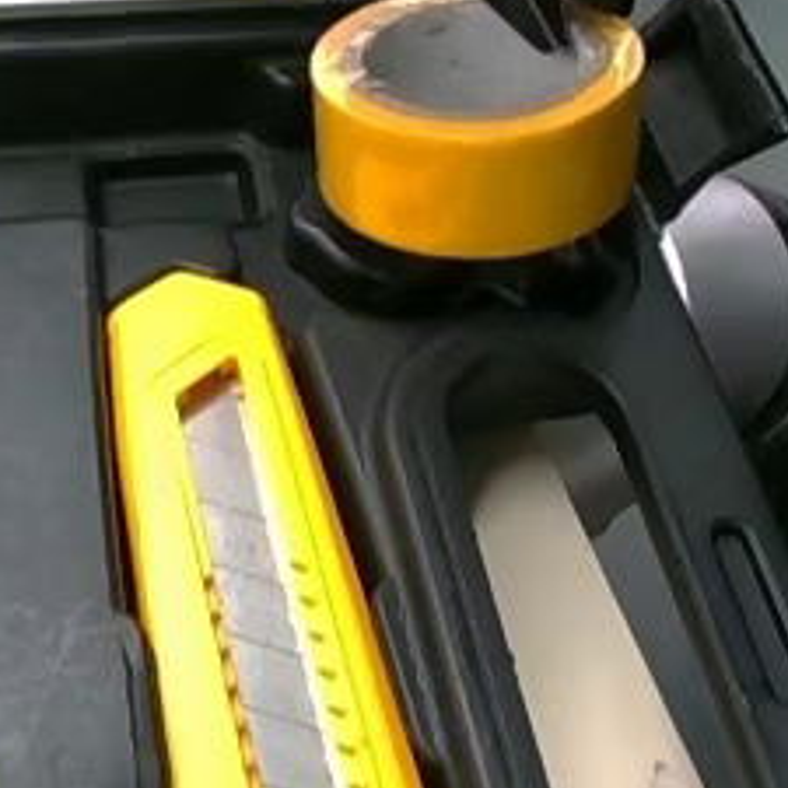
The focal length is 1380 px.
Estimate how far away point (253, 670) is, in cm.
17.5
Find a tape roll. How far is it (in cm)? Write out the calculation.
Position in the image: (471, 145)
Opposite edges: (316, 124), (639, 124)
Size in pixels = 639 - 316 = 323 px
Actual size ≈ 5.0 cm
Distance = focal length · actual size / size in pixels = 1380 · 5.0 / 323 = 21.4 cm
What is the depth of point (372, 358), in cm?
20.9
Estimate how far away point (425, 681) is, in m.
0.177
